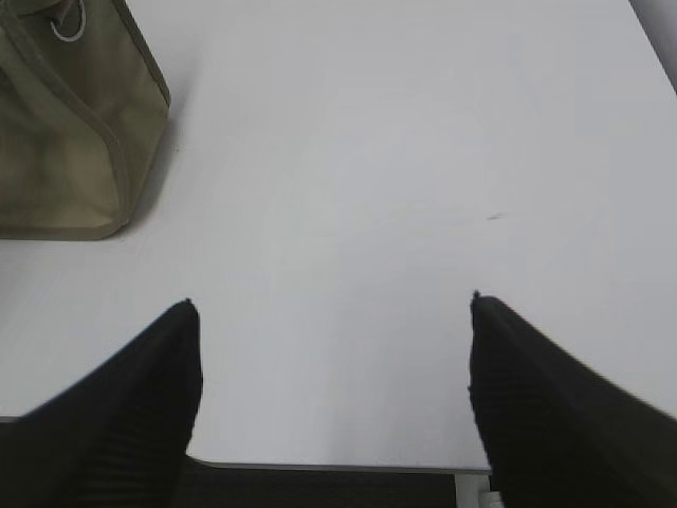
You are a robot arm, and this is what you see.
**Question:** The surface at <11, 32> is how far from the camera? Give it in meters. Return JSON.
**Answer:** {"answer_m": 0.294}

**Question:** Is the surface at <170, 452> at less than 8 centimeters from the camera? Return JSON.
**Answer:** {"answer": false}

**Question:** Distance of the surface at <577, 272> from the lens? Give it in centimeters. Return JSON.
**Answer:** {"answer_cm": 33.8}

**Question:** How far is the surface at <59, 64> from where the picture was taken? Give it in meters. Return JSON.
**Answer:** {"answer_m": 0.325}

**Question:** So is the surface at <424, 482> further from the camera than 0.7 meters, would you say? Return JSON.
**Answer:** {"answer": false}

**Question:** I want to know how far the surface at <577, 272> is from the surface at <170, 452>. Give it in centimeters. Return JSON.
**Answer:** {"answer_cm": 30.2}

